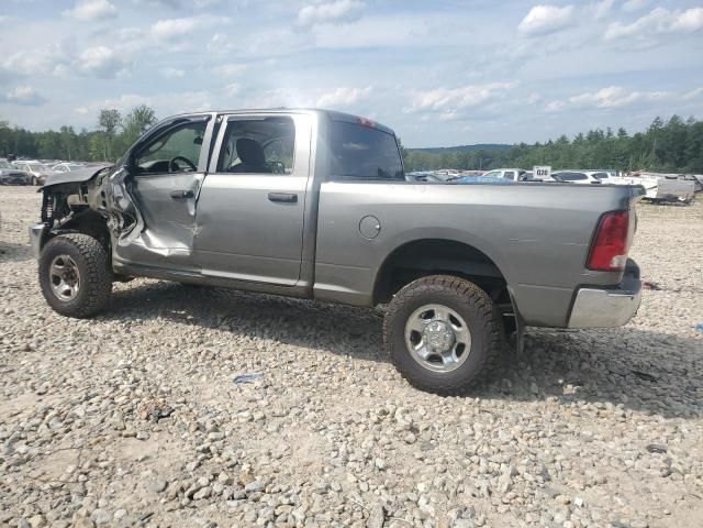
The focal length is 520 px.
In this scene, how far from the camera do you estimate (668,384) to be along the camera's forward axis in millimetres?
4141

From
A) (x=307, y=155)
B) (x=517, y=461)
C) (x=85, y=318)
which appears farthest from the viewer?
(x=85, y=318)

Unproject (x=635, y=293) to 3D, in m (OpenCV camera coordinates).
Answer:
(1.82, 0.19, 3.35)

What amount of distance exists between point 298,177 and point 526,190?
1.78 metres

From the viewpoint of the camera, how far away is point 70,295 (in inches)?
207

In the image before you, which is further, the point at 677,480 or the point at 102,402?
the point at 102,402

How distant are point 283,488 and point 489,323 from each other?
1.74 meters

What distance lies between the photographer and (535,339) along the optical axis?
499 cm

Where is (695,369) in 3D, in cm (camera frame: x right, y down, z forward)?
(295, 90, 449)

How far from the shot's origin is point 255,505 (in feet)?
8.39

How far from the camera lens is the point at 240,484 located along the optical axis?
2.71m

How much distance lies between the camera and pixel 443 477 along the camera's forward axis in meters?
2.82

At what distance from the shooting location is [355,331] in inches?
203

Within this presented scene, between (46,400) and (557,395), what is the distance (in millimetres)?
3599

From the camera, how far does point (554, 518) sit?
252cm

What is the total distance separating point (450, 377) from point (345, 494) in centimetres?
132

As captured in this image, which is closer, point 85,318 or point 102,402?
point 102,402

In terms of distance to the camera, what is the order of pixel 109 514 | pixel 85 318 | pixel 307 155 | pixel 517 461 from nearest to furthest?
1. pixel 109 514
2. pixel 517 461
3. pixel 307 155
4. pixel 85 318

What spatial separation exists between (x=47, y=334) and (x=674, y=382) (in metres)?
5.38

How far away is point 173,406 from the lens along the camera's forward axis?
11.5ft

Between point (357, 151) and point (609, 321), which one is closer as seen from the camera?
point (609, 321)

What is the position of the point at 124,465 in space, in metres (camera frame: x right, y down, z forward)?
(-1.22, 1.09, 2.82)

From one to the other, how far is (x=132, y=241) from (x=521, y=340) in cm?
360
